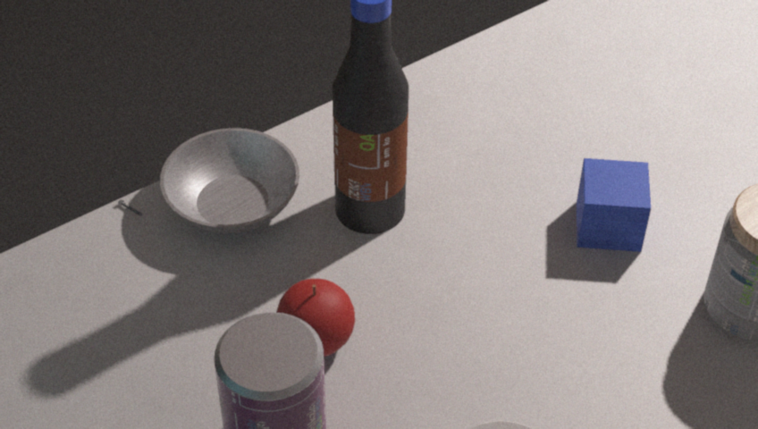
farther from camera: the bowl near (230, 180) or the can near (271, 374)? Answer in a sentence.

For the bowl near (230, 180) versus the can near (271, 374), the deeper object is the bowl.

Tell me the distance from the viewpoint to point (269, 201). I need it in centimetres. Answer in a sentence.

The image puts point (269, 201) at a depth of 114.9 cm.

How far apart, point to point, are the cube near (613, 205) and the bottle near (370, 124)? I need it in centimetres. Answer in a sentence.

The distance separating the cube near (613, 205) and the bottle near (370, 124) is roughly 20.9 cm.

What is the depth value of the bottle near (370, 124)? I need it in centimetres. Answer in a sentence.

By my estimate, the bottle near (370, 124) is 103.8 cm from the camera.

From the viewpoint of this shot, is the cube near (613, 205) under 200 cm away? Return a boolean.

True

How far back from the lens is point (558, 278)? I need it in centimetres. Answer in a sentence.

The z-distance from the camera to point (558, 278) is 109.9 cm.

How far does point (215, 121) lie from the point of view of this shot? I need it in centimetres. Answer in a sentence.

The range from the camera to point (215, 121) is 224.0 cm.

